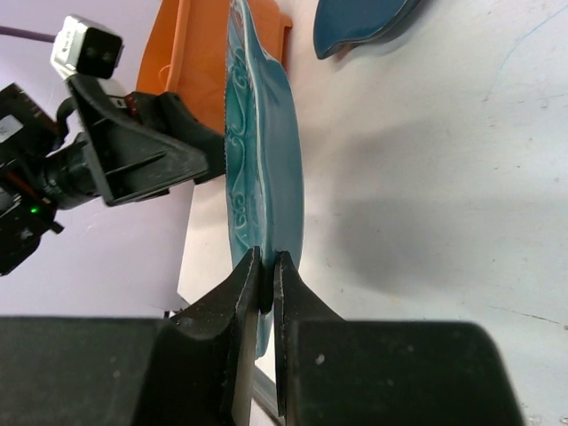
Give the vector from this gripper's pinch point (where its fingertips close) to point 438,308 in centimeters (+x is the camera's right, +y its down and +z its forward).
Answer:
(11.8, 4.9, 10.1)

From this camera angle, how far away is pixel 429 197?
0.894 ft

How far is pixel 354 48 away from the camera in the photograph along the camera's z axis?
385 millimetres

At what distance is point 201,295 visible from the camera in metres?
0.694

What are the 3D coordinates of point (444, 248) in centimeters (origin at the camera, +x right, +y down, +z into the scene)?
(11.8, 2.2, 25.5)

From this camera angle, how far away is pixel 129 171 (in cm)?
26.5

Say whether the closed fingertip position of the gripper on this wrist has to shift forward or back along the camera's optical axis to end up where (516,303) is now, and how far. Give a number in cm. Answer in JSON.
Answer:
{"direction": "forward", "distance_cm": 5.8}

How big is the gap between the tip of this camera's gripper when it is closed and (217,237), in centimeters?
52.6

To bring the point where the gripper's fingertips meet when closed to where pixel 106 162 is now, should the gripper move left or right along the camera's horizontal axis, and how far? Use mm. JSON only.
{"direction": "left", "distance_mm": 128}

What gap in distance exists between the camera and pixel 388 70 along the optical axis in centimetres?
33.3

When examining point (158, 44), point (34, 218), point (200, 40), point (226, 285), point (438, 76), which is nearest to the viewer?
point (226, 285)

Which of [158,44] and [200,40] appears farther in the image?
[158,44]

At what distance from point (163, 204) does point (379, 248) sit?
656 mm

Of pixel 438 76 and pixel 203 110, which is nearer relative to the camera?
pixel 438 76

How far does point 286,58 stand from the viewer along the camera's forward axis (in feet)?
1.733

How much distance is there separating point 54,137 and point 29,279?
1.767 feet

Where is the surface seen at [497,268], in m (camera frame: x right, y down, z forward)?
(0.136, 0.032, 0.220)

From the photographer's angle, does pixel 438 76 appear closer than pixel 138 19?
Yes

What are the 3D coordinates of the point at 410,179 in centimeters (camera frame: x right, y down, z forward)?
(10.6, -3.2, 29.1)

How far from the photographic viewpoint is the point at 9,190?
1.014 ft

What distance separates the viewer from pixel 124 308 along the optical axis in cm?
80.6

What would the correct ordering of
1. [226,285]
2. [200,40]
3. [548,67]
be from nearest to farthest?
[226,285] < [548,67] < [200,40]

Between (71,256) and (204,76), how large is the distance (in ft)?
1.802

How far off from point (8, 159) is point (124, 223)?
0.518m

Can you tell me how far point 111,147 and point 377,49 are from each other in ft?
0.889

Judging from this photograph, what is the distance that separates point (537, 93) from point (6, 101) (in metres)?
0.399

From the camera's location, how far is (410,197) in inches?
11.34
